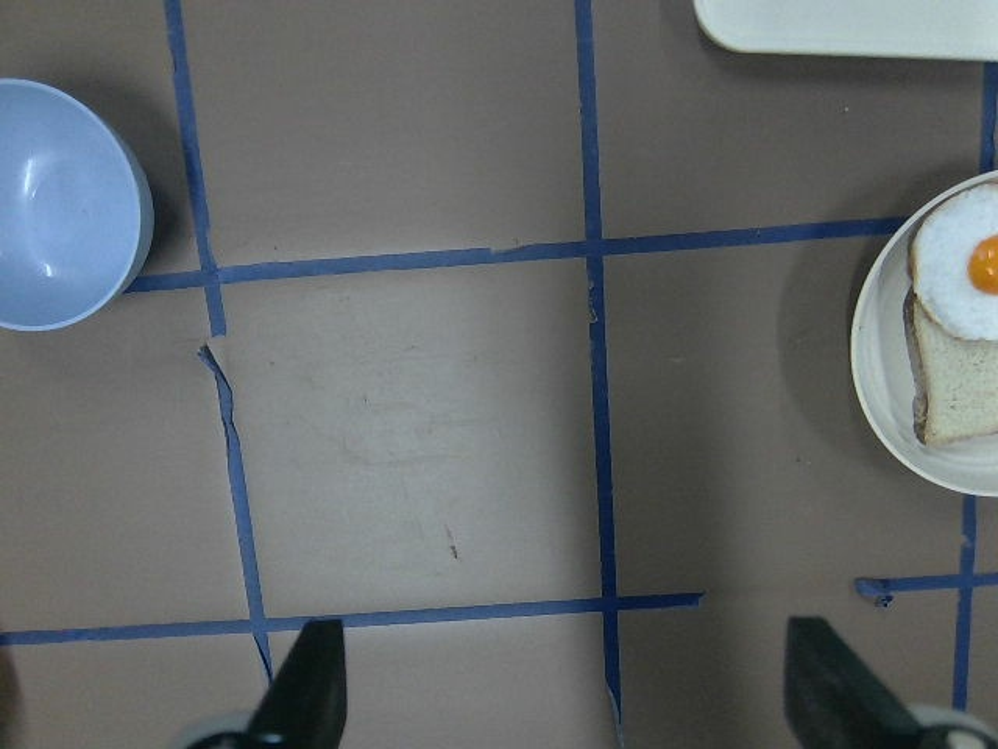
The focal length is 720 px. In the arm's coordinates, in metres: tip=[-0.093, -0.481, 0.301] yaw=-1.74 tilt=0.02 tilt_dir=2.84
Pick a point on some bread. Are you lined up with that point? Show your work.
Bread: at (955, 370)
Going straight down, the gripper lands at: (527, 401)
Error right in the picture ≈ 0.260 m
Error up in the picture ≈ 0.019 m
Picture right, in the arm's axes = (cos(yaw), sin(yaw)) = (cos(-1.74), sin(-1.74)) = (-0.168, -0.986)
Picture up, in the arm's axes = (-sin(yaw), cos(yaw)) = (0.986, -0.168)
Move = error right × picture right + error up × picture up = 0.260 × (-0.168, -0.986) + 0.019 × (0.986, -0.168) = (-0.025, -0.260) m
Target = tip + move = (-0.093, -0.481) + (-0.025, -0.260) = (-0.118, -0.741) m
Length of the move = √((-0.025)² + (-0.260)²) = 0.261 m
Lined up (within 0.02 m)? 0.261 ≥ 0.02, so no
